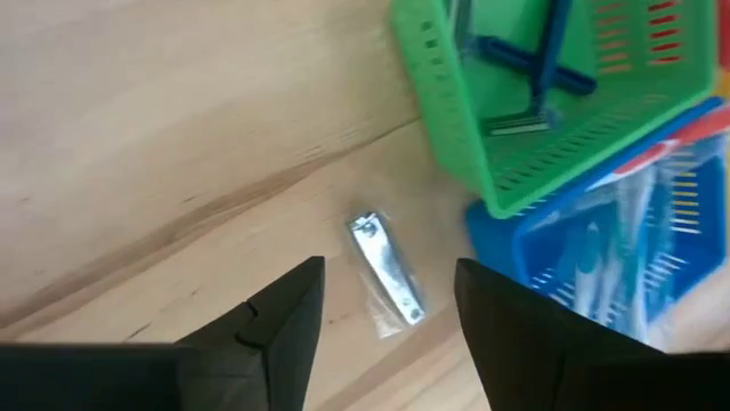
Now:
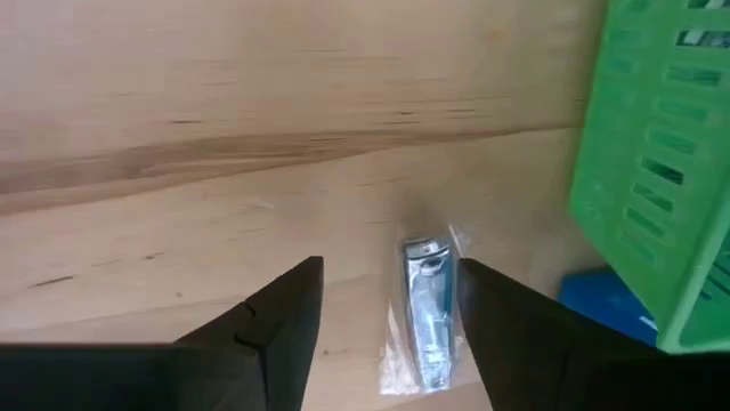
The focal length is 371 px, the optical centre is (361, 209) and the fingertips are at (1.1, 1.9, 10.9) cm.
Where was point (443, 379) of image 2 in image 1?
[419, 310]
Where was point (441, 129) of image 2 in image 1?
[343, 147]
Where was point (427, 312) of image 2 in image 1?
[382, 263]
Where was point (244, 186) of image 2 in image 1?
[239, 224]
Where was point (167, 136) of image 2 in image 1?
[183, 210]
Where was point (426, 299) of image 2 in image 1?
[377, 254]
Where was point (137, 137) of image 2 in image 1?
[166, 217]
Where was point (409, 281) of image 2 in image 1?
[361, 246]
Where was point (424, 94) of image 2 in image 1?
[323, 132]
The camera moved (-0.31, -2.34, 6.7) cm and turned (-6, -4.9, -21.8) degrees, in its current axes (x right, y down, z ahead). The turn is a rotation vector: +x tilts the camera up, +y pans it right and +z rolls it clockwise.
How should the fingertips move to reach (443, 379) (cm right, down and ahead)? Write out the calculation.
Match in image 1: (419, 310)
Lens distortion: small
Without the rotation = (419, 310) rotated by (6, 4.9, 21.8) degrees = (415, 291)
Parallax in y = 291 - 379 = -88 px
Pixels from centre = 291 - 209 = 82 px
Depth = (focal length · move down - pixels from centre · move ahead) / parallax = (371 · (-2.34) - 82 · 6.7) / (-88) = (-868.14 - 549.4) / (-88) = -1417.54 / (-88) = 16.1 cm
Right of the camera = (x - centre x) · depth / focal length = (443 - 361) · 16.1 / 371 = 3.6 cm
Down from the camera = (y - centre y) · depth / focal length = (379 - 209) · 16.1 / 371 = 7.4 cm
Offset = (right, down, depth) - fingertips = (3.6, 7.4, 16.1) - (1.1, 1.9, 10.9) = (2.5, 5.5, 5.2) cm
Between the fingers? no
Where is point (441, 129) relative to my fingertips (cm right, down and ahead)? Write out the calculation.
Match in image 1: (343, 147)
Lens distortion: small
Without the rotation = (343, 147) rotated by (6, 4.9, 21.8) degrees = (406, 111)
Parallax in x = 406 - 441 = -35 px
Pixels from centre = 406 - 361 = 45 px
Depth = (focal length · move right - pixels from centre · move ahead) / parallax = (371 · (-0.31) - 45 · 6.7) / (-35) = (-115.01 - 301.5) / (-35) = -416.51 / (-35) = 11.9 cm
Right of the camera = (x - centre x) · depth / focal length = (441 - 361) · 11.9 / 371 = 2.6 cm
Down from the camera = (y - centre y) · depth / focal length = (129 - 209) · 11.9 / 371 = -2.6 cm
Offset = (right, down, depth) - fingertips = (2.6, -2.6, 11.9) - (1.1, 1.9, 10.9) = (1.5, -4.5, 1.0) cm
Between the fingers? no
